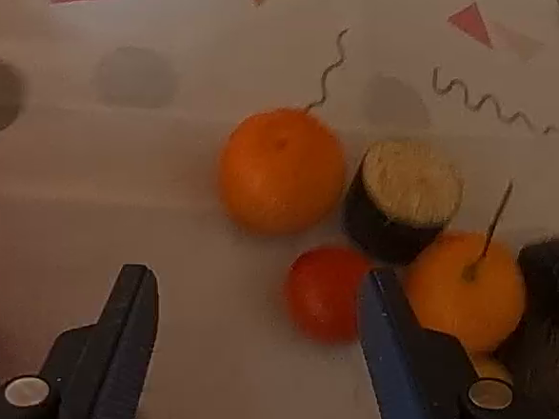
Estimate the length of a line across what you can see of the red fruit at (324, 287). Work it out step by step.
Real span ≈ 2.9 cm
Endpoints: (313, 341), (333, 246)
Span in pixels = sqrt((333 - 313)^2 + (341 - 246)^2) = 97 px
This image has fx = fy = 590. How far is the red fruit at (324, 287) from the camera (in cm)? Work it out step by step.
Distance from the camera = focal length * real span / span in pixels = 590 * 2.9 / 97 = 17.6 cm
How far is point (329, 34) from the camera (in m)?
0.240
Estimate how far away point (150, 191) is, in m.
0.183
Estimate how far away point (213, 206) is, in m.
0.187
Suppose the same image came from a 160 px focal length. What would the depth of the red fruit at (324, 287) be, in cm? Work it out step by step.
Distance from the camera = focal length * real span / span in pixels = 160 * 2.9 / 97 = 4.8 cm
